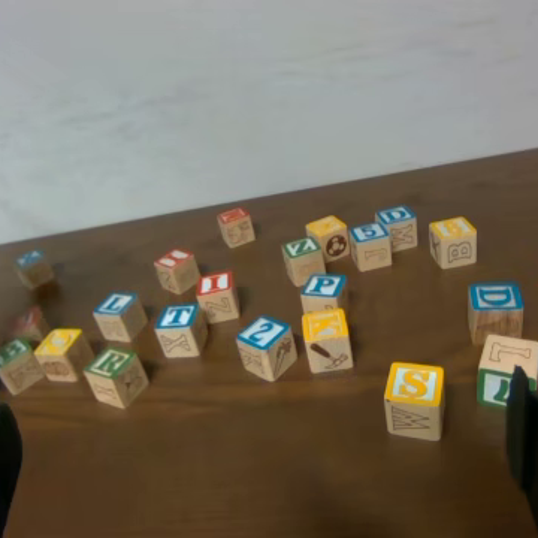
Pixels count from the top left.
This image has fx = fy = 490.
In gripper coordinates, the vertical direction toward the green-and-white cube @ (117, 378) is down.
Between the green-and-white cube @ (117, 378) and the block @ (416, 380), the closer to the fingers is the block.
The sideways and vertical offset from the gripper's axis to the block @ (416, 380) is 9.0 cm right and 10.3 cm down.
